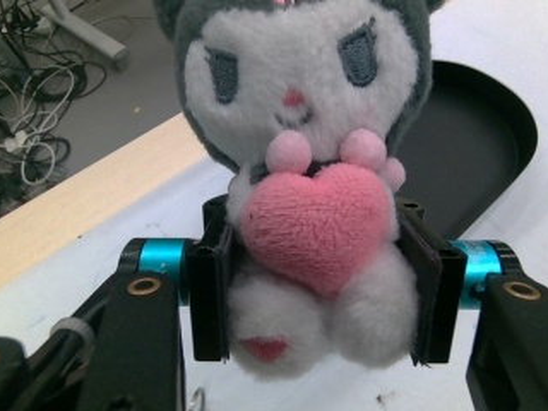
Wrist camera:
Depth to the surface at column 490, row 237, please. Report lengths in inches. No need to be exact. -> ~12 in
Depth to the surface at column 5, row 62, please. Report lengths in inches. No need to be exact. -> ~52 in
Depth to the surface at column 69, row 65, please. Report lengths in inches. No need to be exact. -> ~57 in
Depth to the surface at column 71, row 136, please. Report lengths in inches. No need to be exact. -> ~50 in
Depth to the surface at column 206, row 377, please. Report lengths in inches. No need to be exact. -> ~10 in
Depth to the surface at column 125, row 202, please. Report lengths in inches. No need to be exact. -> ~14 in
